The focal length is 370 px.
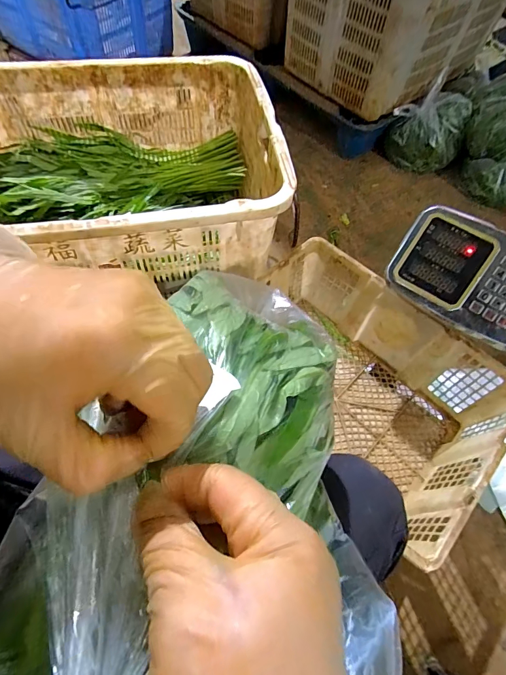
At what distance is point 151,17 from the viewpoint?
1311mm

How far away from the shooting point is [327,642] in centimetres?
10.7

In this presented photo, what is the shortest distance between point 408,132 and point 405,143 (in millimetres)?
35

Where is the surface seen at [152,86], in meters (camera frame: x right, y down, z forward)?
(-0.221, -0.553, 0.821)

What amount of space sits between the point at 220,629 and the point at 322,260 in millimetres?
730

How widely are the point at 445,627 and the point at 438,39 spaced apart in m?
1.446

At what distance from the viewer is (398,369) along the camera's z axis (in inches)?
30.45

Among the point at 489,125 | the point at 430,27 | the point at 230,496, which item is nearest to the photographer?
the point at 230,496

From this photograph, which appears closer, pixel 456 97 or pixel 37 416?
pixel 37 416

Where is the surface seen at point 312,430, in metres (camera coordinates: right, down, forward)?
(0.037, 0.057, 0.229)

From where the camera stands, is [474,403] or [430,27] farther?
[430,27]

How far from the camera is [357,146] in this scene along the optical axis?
124.8 centimetres

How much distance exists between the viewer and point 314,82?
117.2cm

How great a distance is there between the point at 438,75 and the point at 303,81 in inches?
16.95

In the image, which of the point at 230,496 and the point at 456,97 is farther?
the point at 456,97

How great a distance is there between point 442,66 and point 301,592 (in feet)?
4.991

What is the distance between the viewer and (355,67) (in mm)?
1066

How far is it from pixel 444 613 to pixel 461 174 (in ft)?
4.029

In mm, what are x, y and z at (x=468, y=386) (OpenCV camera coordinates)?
(393, 90, 678)

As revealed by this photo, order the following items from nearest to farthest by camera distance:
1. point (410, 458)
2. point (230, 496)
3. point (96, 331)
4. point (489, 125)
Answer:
point (96, 331)
point (230, 496)
point (410, 458)
point (489, 125)

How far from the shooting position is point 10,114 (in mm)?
798

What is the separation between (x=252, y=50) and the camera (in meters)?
1.348

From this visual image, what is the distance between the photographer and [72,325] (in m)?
0.116
